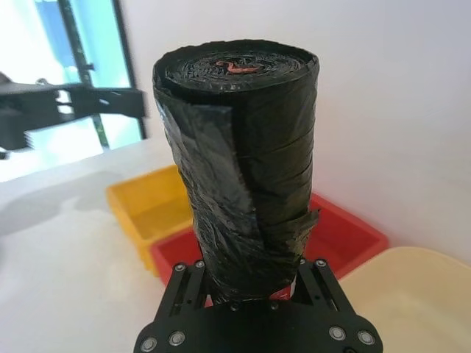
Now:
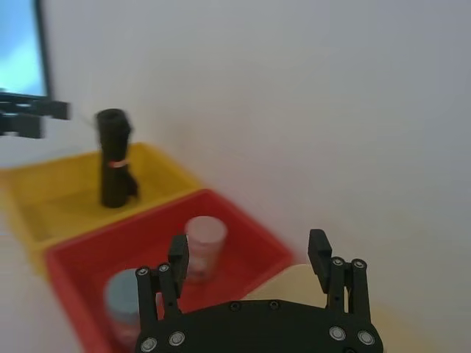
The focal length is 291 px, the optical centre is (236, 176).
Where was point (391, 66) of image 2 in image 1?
out of view
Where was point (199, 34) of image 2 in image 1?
[261, 34]
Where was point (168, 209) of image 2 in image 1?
hidden
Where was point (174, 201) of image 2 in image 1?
hidden
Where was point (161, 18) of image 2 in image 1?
[224, 30]
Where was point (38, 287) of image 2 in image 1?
[149, 280]
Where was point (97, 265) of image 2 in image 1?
[194, 259]
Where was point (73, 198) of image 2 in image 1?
[168, 205]
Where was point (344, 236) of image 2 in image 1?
[447, 212]
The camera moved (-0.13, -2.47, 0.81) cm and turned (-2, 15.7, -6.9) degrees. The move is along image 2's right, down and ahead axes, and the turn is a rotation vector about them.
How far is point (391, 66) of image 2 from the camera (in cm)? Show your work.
Same point in image 1: out of view, so can't triangulate
Estimated depth ≈ 26.3 cm
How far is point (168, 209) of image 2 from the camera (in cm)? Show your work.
Same point in image 1: hidden, so can't triangulate
Estimated depth ≈ 40.3 cm
